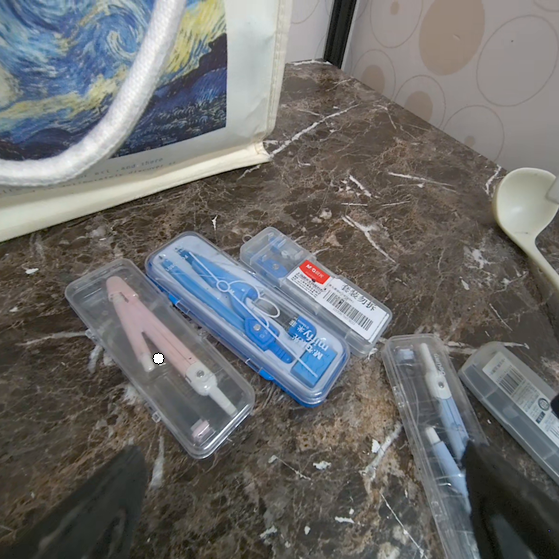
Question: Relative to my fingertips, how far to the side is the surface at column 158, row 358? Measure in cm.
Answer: 9 cm to the left

